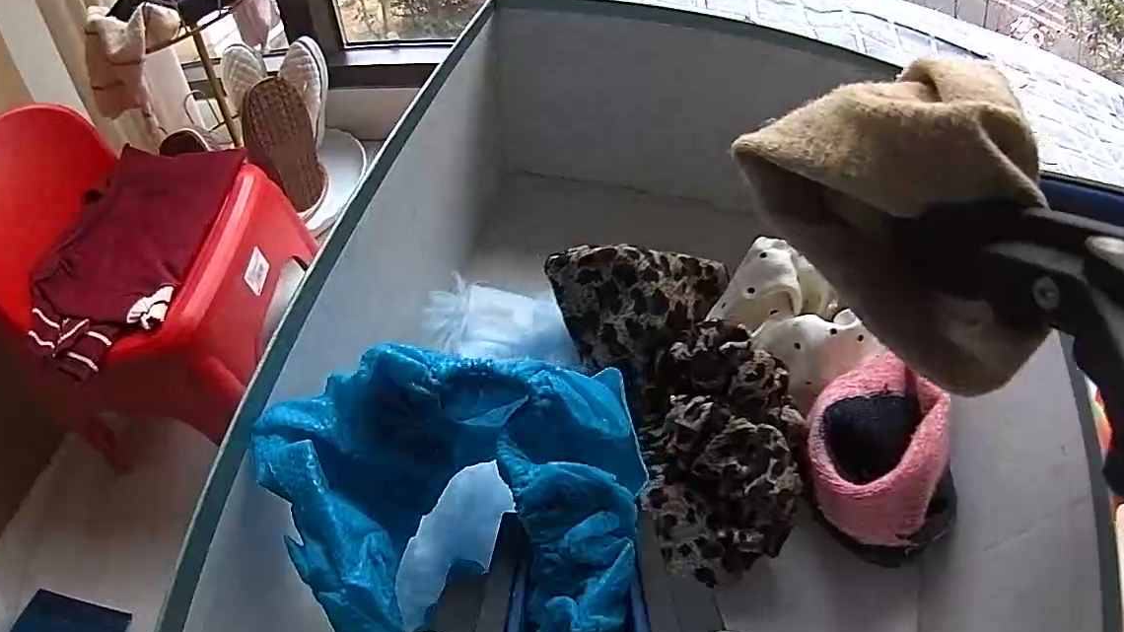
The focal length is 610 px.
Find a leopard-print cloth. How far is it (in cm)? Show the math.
Pixel: (701, 417)
Edges: (631, 244), (765, 557)
Size in the image = sqrt((765 - 631)**2 + (557 - 244)**2) = 340 px
Physical size ~ 10.1 cm
Depth = focal length * physical size / size in the image = 610 * 10.1 / 340 = 18.1 cm
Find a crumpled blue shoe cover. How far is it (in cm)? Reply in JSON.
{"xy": [570, 516], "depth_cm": 9.6}
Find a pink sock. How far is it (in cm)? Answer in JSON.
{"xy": [878, 461], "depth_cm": 16.1}
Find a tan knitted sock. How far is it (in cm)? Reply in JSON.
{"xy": [893, 200], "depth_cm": 9.0}
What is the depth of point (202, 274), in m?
0.58
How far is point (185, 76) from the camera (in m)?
0.91
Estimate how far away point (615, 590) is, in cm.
9.2
